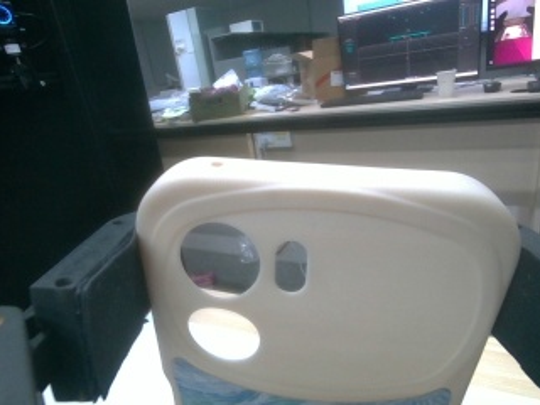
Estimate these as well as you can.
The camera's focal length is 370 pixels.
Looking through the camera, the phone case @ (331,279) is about 0.08 meters away.
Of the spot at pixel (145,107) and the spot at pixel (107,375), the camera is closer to the spot at pixel (107,375).
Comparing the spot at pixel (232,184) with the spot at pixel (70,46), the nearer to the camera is the spot at pixel (232,184).
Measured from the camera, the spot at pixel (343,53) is 1.78 meters away.
